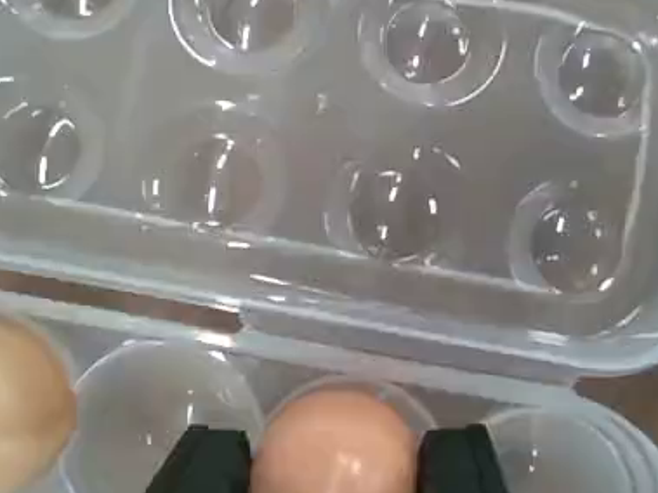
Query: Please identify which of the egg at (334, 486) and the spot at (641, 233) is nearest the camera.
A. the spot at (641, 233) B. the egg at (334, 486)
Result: B. the egg at (334, 486)
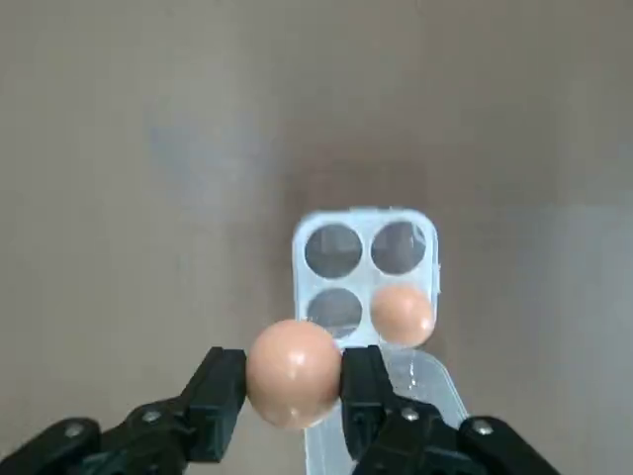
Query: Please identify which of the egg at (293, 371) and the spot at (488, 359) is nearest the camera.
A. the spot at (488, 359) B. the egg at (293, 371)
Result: B. the egg at (293, 371)
